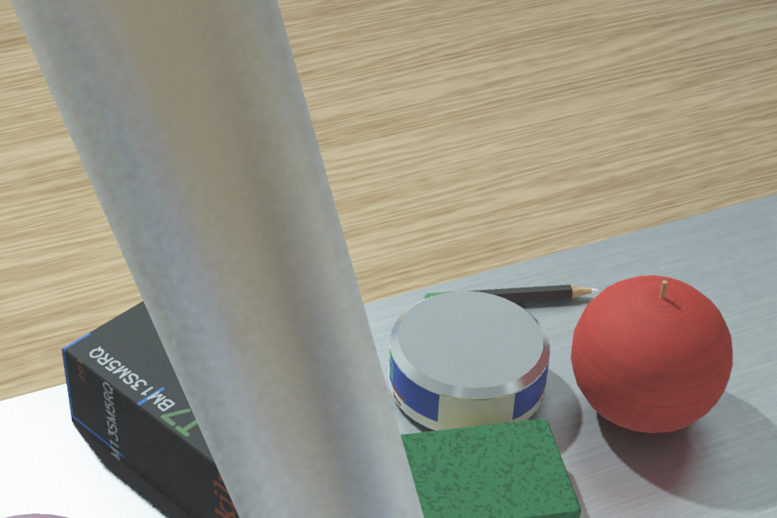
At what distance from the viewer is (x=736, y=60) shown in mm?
2540

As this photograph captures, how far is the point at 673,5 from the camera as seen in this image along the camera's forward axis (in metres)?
2.681

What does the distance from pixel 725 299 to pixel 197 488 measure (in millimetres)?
343

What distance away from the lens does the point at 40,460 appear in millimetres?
769

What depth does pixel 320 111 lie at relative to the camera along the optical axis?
2.378m

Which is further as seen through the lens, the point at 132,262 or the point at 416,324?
the point at 416,324

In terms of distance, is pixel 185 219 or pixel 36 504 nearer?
pixel 185 219

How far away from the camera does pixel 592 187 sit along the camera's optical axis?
7.353 feet

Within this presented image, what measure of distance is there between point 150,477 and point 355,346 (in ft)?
1.339

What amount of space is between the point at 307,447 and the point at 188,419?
1.156 feet

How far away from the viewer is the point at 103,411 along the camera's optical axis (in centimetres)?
75.7

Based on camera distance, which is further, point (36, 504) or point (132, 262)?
point (36, 504)

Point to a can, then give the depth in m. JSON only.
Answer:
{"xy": [468, 361], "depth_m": 0.786}

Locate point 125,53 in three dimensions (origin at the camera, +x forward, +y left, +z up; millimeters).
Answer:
(284, 49, 39)

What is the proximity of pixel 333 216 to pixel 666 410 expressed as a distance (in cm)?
44.5

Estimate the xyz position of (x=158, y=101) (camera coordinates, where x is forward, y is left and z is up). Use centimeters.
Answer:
(29.3, 4.5, 3.0)

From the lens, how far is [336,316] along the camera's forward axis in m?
0.358

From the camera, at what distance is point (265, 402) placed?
36.3cm
